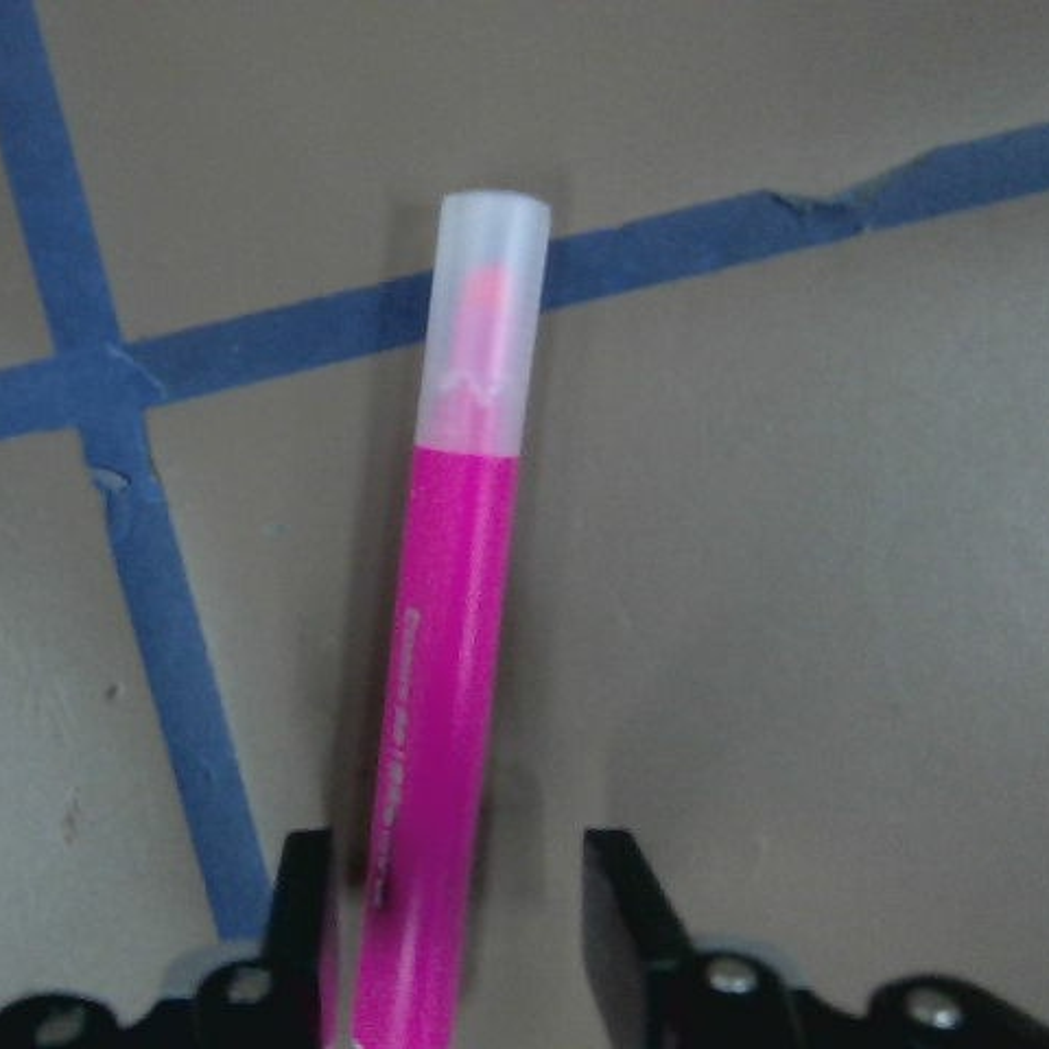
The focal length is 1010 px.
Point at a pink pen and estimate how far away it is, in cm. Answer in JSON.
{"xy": [492, 245], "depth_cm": 14.2}
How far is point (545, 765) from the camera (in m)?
0.164
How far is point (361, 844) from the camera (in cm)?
16.4
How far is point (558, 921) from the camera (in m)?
0.167
